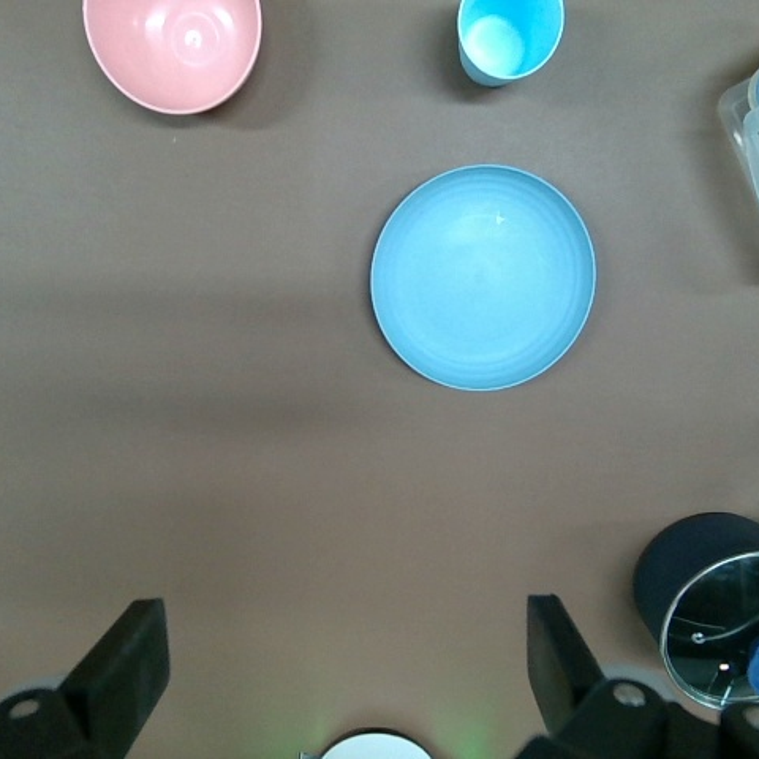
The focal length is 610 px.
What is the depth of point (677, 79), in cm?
52.0
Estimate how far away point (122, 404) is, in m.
0.590
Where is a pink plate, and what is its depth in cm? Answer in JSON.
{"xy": [176, 56], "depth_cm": 50.7}
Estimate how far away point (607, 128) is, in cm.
53.1
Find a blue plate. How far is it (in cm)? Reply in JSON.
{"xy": [483, 261], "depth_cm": 55.6}
